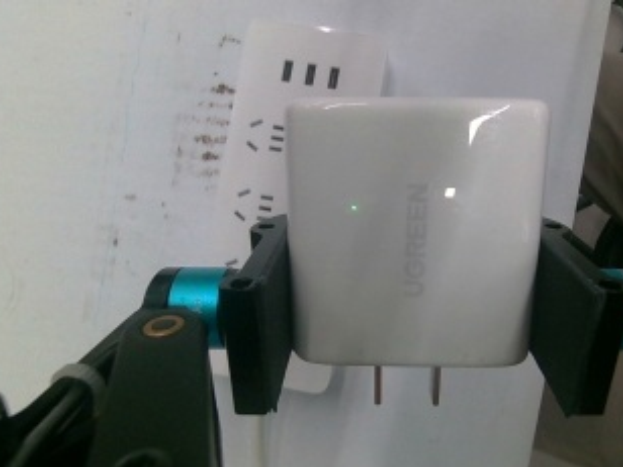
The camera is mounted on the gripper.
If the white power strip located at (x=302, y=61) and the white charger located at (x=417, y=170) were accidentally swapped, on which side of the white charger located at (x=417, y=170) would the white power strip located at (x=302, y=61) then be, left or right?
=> right
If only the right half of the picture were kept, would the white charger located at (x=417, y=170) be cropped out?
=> no
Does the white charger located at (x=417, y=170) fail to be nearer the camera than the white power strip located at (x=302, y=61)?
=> no
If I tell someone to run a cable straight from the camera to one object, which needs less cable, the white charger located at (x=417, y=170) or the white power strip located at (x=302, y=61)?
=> the white charger
